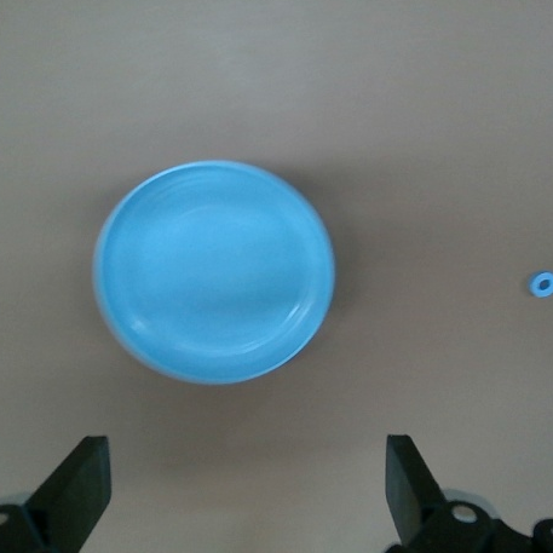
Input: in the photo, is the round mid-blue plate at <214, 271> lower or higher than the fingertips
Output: Higher
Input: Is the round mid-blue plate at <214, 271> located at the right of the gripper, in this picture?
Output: No
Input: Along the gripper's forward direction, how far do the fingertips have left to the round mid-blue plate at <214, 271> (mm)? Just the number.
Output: 253
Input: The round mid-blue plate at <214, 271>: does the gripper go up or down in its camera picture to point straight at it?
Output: up
